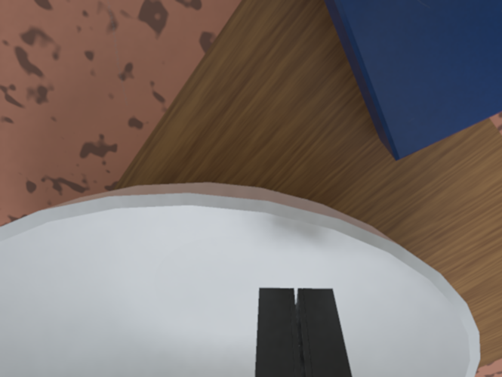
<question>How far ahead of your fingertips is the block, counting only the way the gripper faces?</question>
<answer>9 mm.</answer>
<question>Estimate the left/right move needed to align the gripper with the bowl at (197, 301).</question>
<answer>47 mm to the left.</answer>
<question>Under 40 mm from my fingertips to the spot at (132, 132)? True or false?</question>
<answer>False.</answer>
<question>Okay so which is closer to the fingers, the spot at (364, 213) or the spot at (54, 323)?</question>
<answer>The spot at (364, 213).</answer>
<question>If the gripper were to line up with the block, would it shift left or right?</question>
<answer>Right.</answer>
